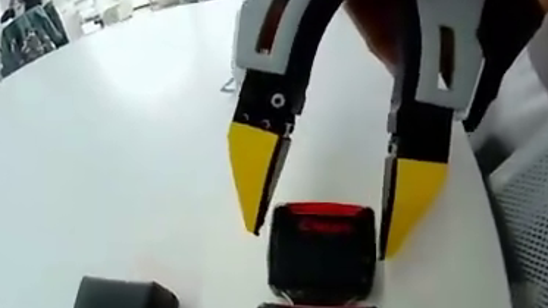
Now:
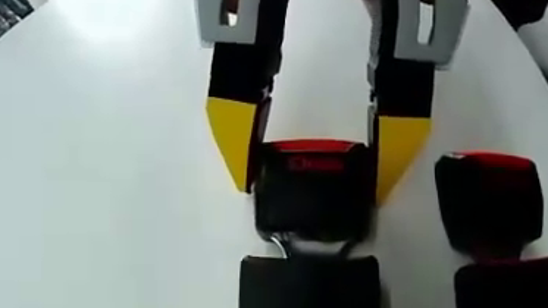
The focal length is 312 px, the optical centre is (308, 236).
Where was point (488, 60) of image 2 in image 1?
hidden
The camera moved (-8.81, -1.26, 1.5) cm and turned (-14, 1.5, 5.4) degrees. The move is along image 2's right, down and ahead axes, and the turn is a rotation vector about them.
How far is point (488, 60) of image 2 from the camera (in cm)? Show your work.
Match in image 1: hidden, so can't triangulate
Estimated depth ~ 18.2 cm
